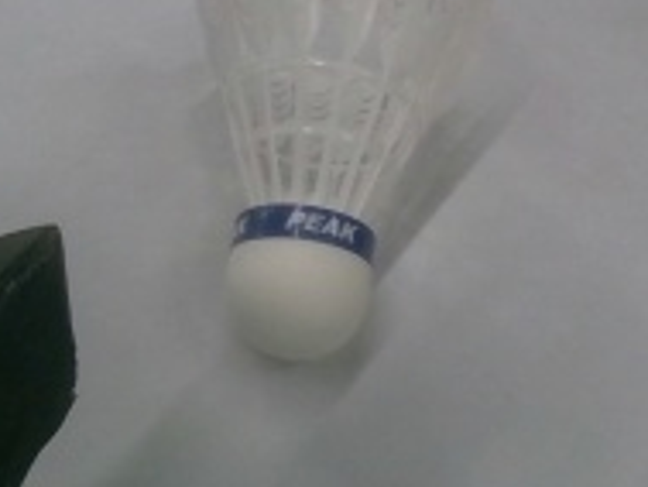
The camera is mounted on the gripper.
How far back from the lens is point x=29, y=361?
8.2 centimetres

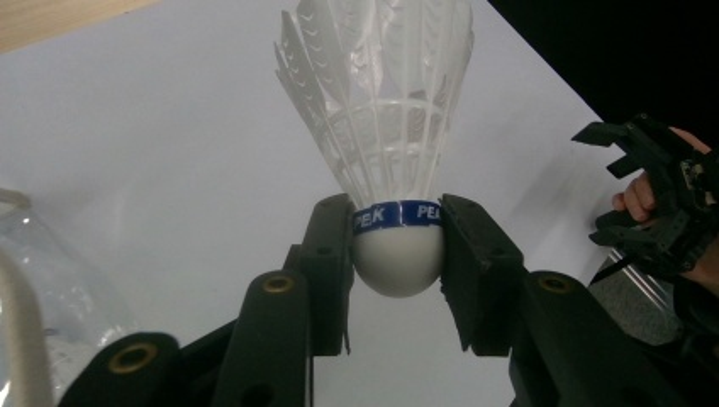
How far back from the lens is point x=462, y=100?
42.7 centimetres

